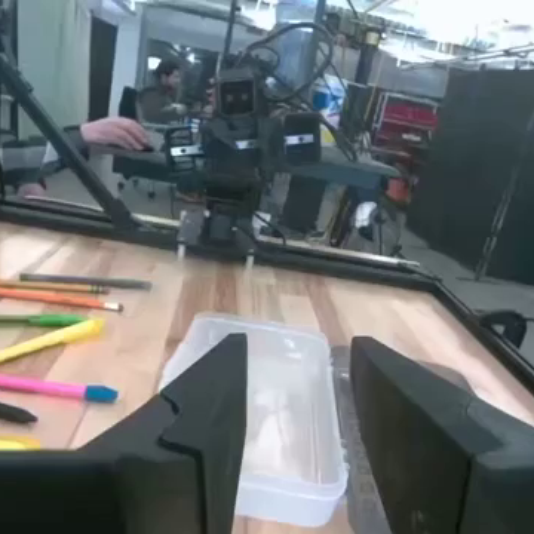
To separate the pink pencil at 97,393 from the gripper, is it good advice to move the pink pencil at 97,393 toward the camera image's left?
Yes.

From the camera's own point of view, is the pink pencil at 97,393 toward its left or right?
Left.

